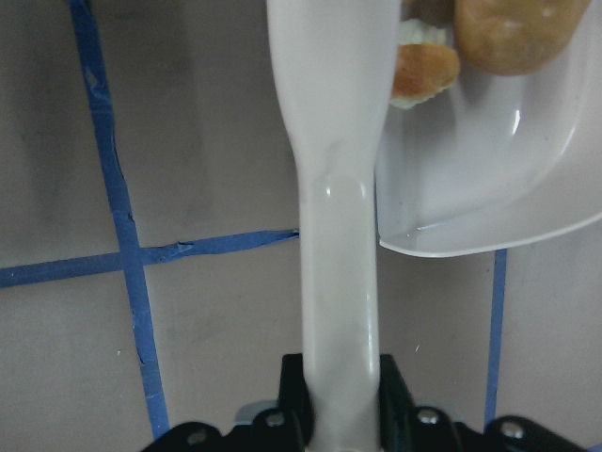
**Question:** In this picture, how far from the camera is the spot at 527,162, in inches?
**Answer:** approximately 11.2 inches

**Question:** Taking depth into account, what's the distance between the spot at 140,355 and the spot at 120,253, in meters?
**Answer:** approximately 0.061 meters

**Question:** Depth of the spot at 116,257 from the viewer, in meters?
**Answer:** approximately 0.231 meters

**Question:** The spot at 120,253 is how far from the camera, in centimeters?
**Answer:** approximately 23.2 centimeters

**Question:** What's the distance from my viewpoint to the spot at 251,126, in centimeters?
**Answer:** approximately 23.4 centimeters

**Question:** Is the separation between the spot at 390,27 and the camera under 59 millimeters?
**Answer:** no

